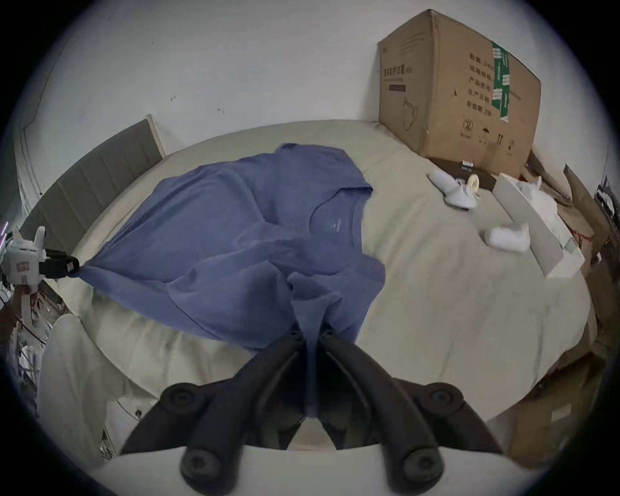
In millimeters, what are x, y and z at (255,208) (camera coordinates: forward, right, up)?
(246, -76, 55)

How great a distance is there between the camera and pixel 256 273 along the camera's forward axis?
0.172m

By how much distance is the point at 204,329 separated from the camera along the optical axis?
15.1 centimetres

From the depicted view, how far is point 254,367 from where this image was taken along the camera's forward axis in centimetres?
6.4

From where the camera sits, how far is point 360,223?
0.251 meters

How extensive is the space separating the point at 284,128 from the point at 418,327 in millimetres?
935

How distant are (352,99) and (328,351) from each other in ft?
3.762

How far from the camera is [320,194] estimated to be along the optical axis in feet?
0.896

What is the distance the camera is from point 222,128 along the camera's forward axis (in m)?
0.923

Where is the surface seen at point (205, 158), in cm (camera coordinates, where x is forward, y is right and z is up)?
(60.3, -42.0, 36.2)

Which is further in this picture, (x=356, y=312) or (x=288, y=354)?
(x=356, y=312)

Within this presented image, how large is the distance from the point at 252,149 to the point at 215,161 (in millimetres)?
137

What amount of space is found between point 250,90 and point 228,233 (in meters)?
1.054

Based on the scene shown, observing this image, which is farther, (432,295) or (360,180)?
(360,180)

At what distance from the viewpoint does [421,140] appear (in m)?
0.432

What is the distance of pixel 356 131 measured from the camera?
2.061 feet

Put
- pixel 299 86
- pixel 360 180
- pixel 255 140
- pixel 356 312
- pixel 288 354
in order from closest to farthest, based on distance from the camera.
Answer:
pixel 288 354, pixel 356 312, pixel 360 180, pixel 255 140, pixel 299 86

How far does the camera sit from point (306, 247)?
200 mm

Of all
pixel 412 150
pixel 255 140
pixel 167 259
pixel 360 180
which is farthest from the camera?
pixel 255 140

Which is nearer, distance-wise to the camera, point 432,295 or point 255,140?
point 432,295

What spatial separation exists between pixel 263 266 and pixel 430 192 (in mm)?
341

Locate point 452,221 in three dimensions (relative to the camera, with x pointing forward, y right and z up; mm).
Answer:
(248, 241, 45)

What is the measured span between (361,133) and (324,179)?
0.486 m
